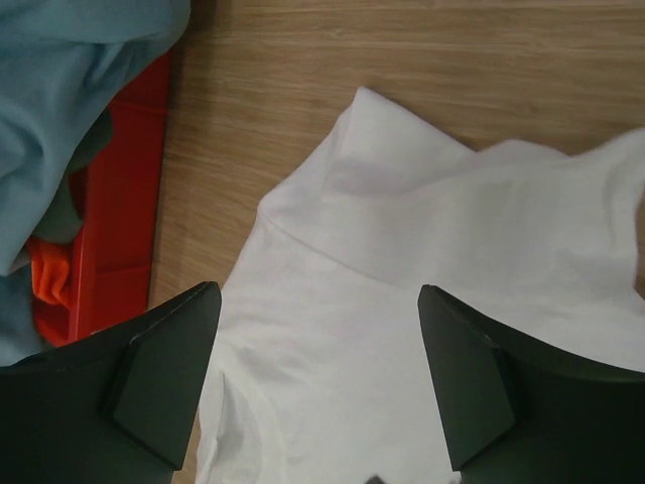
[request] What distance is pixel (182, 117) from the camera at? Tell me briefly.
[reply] The depth is 34.4cm.
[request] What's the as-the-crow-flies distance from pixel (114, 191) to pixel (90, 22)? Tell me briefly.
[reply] About 13.0cm, straight-line.
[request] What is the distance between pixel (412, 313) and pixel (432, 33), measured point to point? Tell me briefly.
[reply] Estimated: 16.5cm.
